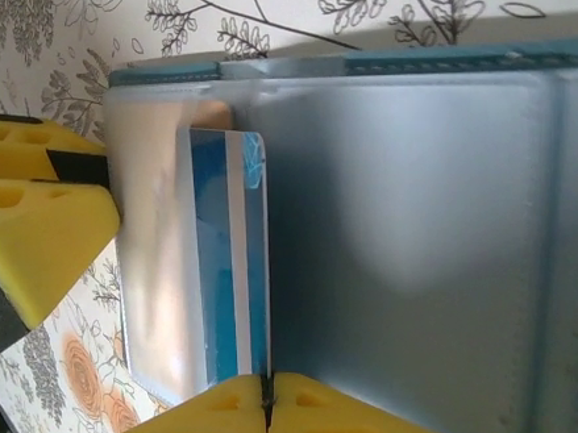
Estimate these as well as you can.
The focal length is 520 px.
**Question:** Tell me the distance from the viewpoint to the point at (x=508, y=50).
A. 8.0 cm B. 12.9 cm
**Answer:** A

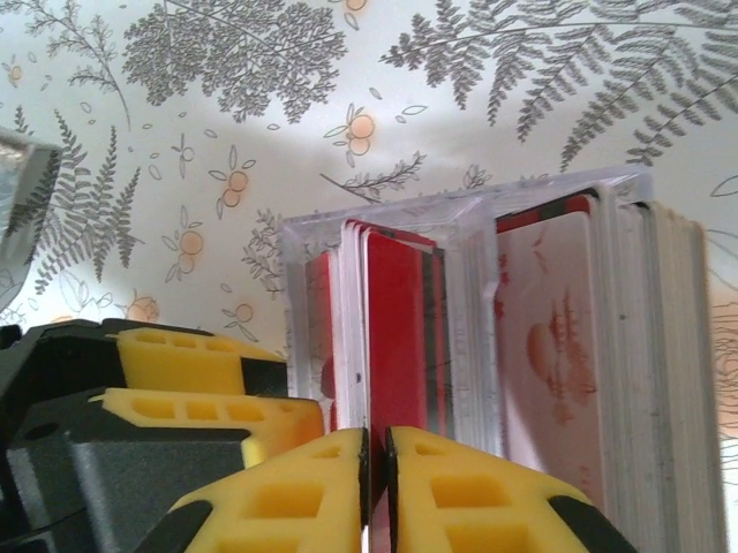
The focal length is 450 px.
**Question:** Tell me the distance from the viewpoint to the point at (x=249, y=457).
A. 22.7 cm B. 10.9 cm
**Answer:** B

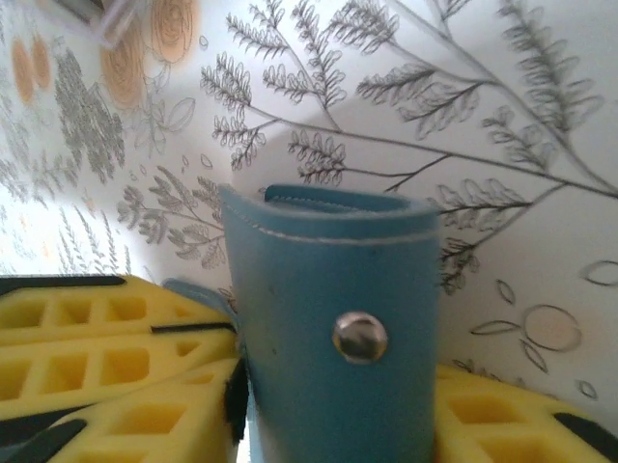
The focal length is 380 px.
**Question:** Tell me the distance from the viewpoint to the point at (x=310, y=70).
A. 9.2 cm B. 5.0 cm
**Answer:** A

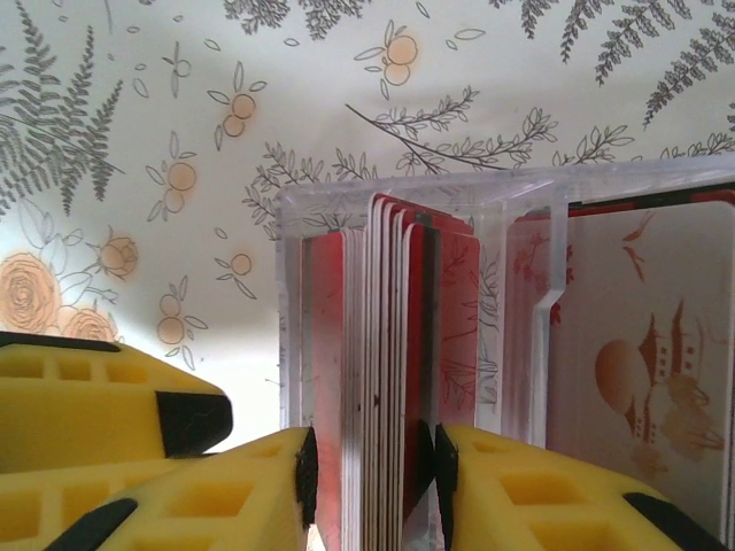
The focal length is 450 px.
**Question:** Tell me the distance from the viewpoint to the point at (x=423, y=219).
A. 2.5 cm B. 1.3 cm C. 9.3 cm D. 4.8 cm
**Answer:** C

